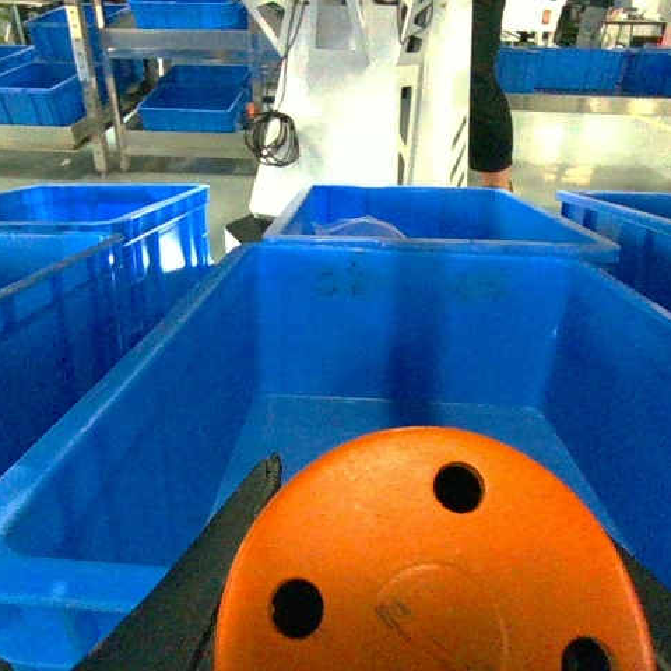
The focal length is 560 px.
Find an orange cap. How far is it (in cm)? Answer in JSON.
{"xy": [425, 548], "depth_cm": 6.1}
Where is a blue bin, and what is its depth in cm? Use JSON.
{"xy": [475, 220], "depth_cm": 98.9}
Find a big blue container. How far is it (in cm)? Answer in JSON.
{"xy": [308, 348], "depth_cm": 55.8}
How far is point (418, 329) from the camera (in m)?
0.548
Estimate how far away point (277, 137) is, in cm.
122.3
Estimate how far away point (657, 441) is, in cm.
36.2
